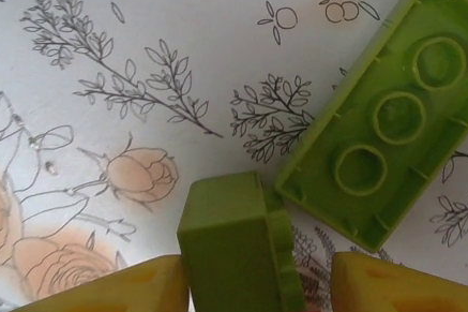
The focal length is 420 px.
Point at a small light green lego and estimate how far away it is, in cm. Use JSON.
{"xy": [230, 275], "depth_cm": 8.7}
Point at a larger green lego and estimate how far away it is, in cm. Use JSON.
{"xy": [404, 108], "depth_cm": 10.4}
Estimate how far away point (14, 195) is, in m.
0.115
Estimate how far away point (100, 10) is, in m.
0.108
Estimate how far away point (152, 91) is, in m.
0.112
